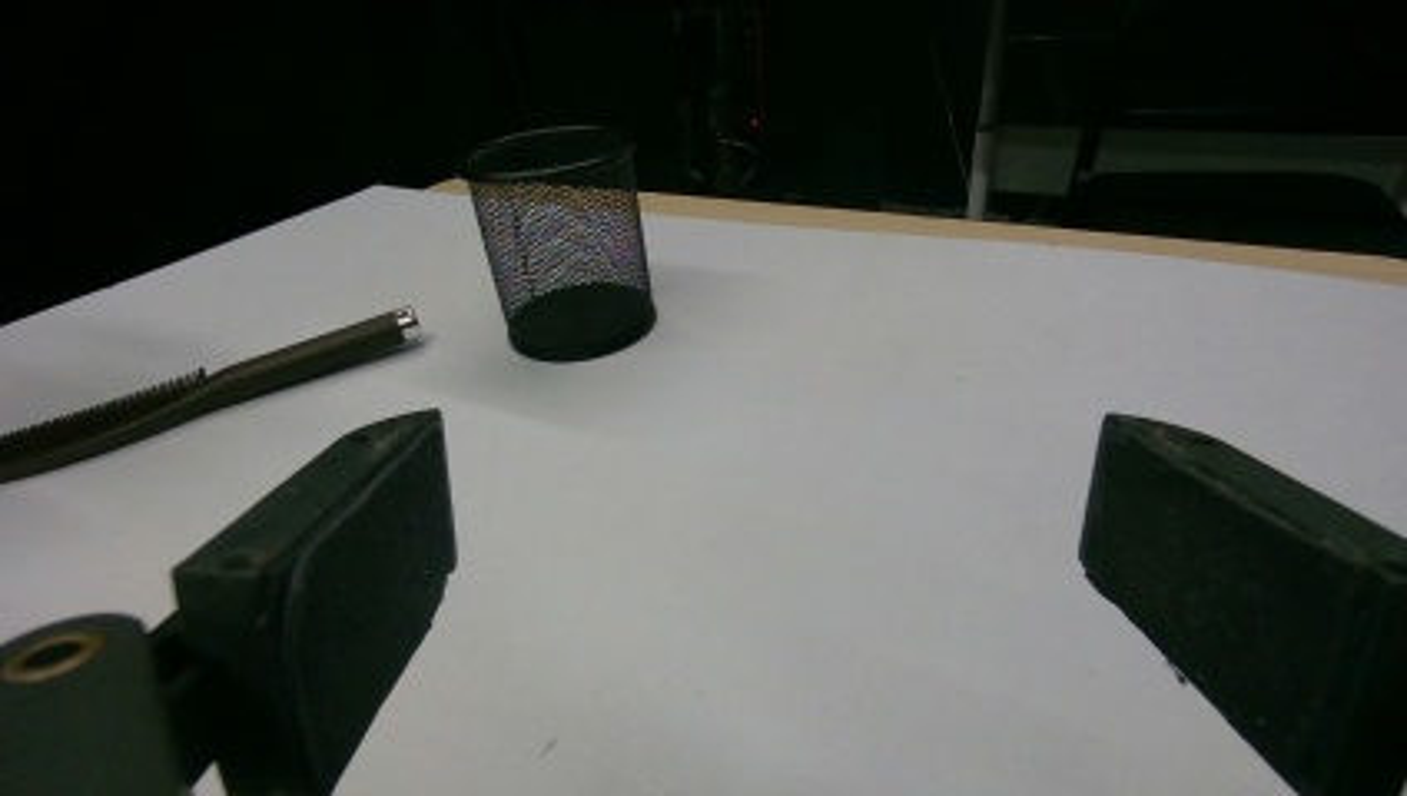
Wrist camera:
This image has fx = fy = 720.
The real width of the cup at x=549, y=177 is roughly 7.4 cm.
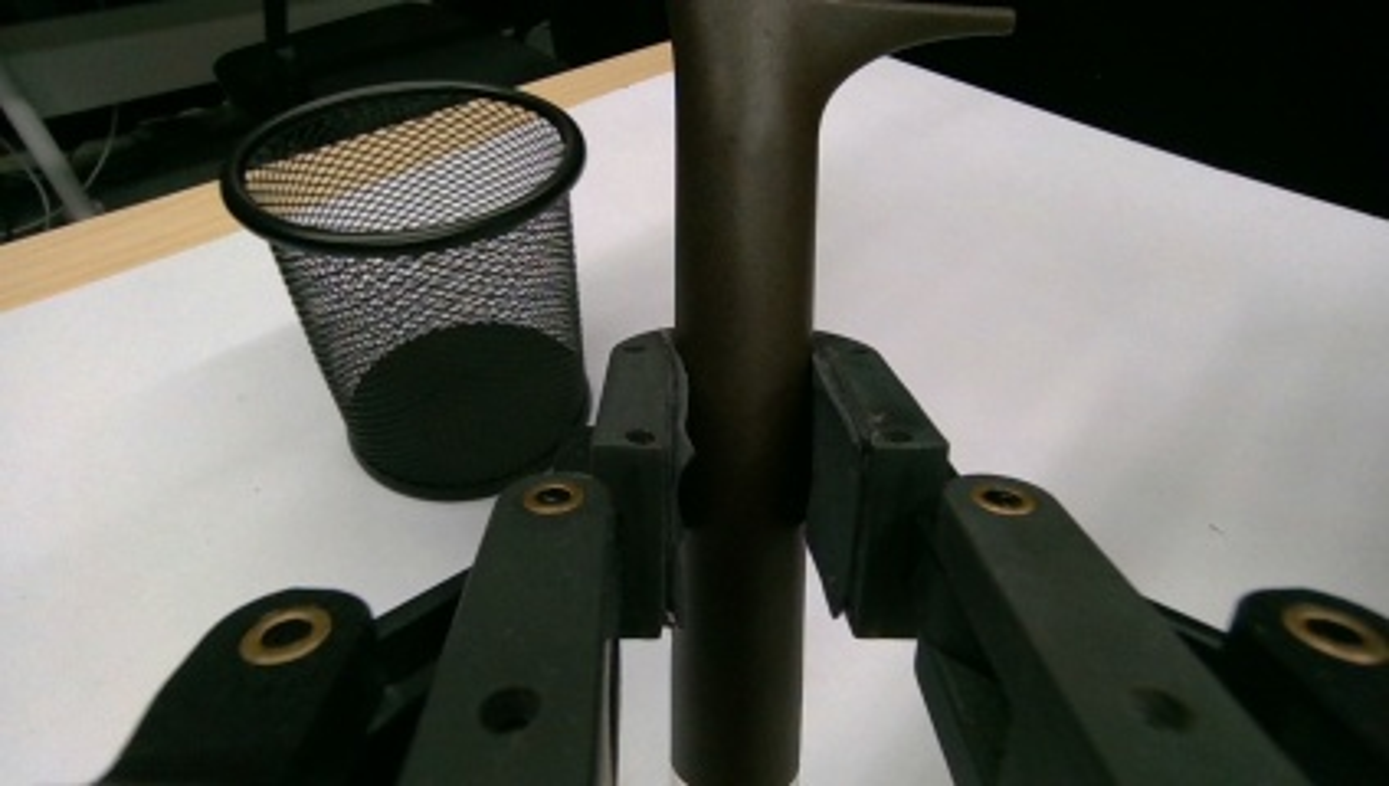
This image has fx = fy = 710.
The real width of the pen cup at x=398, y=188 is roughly 7.3 cm.
